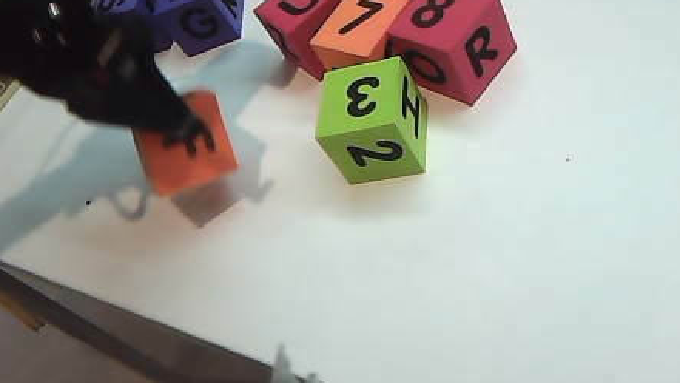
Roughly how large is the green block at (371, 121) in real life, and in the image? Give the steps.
Actual span ≈ 6.9 cm
Endpoints: (362, 64), (381, 178)
Span in the image = sqrt((381 - 362)^2 + (178 - 64)^2) = 116 px
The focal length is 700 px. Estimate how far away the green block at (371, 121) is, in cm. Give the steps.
Distance = focal length * actual span / span in the image = 700 * 6.9 / 116 = 41.6 cm
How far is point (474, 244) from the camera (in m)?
0.37
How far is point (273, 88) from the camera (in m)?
0.52
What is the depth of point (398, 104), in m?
0.39
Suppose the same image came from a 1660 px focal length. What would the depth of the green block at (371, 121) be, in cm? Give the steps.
Distance = focal length * actual span / span in the image = 1660 * 6.9 / 116 = 98.7 cm
